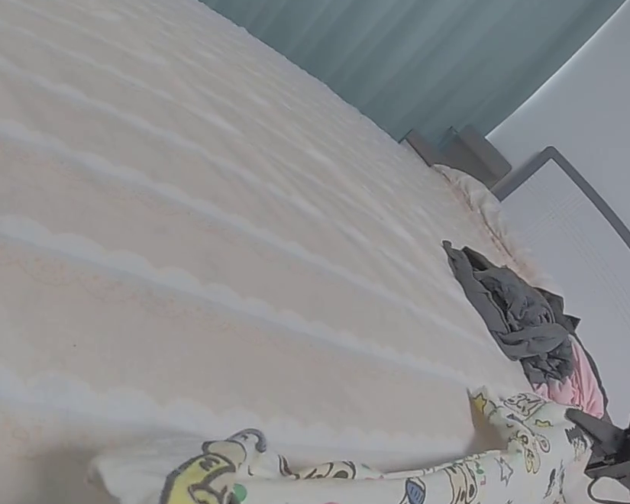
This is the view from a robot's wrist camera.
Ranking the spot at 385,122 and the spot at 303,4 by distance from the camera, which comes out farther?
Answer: spot at 385,122
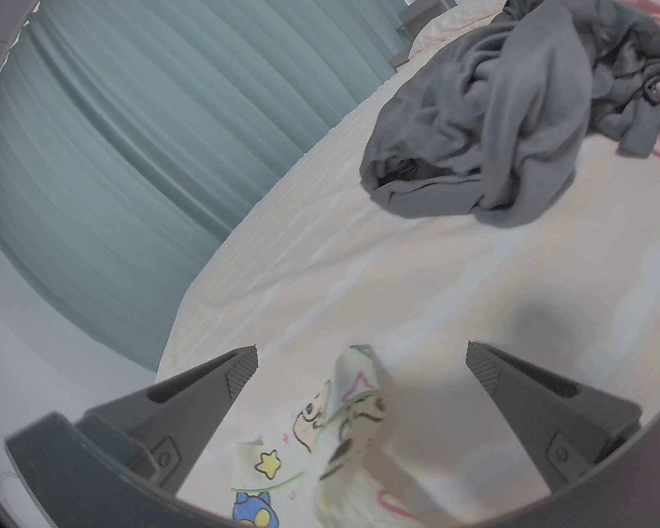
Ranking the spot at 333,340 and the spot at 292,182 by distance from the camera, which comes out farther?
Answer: spot at 292,182
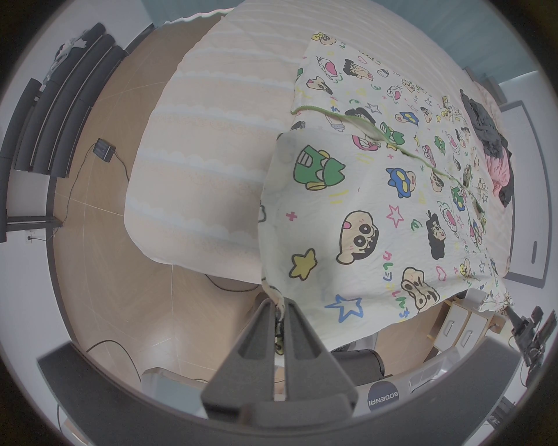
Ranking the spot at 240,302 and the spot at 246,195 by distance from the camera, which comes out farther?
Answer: spot at 240,302
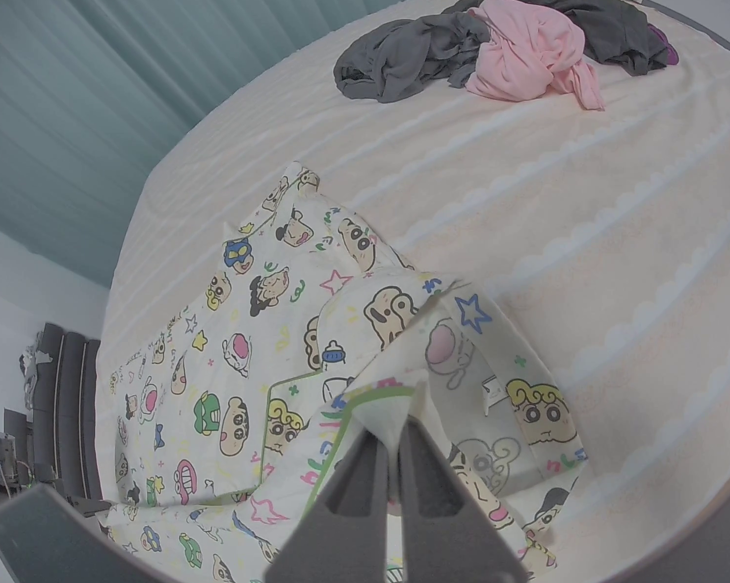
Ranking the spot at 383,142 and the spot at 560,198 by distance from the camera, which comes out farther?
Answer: spot at 383,142
